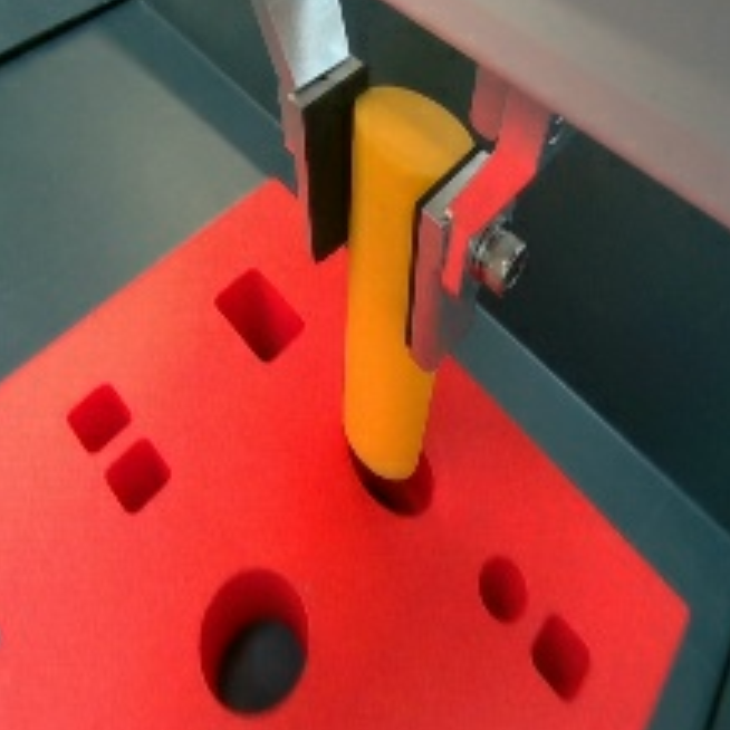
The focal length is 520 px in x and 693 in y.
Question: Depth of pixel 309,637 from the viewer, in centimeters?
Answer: It's about 17.2 cm away.

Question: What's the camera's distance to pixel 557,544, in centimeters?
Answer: Looks like 19.8 cm.

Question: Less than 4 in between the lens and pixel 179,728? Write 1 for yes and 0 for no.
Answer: 0

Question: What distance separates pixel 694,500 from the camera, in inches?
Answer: That's 10.6 in.

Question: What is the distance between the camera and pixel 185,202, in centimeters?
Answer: Somewhere near 31.5 cm.

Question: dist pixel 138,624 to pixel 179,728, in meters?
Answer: It comes to 0.028 m.

